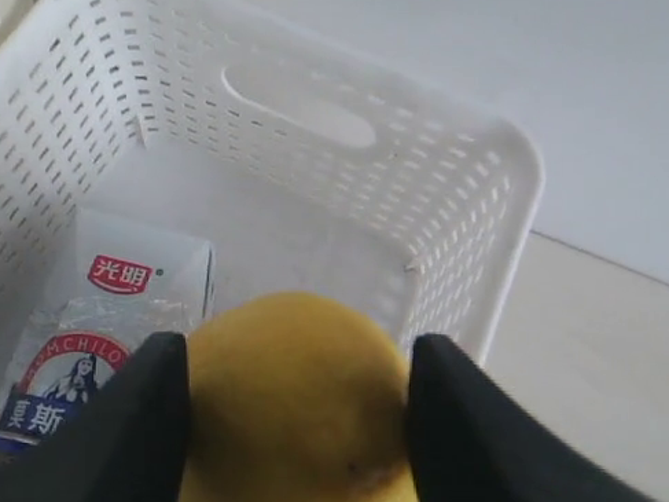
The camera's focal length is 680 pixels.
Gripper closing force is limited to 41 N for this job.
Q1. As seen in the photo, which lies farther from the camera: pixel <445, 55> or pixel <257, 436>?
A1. pixel <445, 55>

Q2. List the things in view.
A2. Basket, printed carton, rounded yellow-orange object, gripper fingers

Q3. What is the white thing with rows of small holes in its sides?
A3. A plastic basket

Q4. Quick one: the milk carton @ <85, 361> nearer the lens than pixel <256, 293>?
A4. yes

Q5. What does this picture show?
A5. A rounded yellow-orange object sits between two dark gripper fingers, above a white plastic basket with a printed carton inside.

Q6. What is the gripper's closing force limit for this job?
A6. The closing force limit is 41 N.

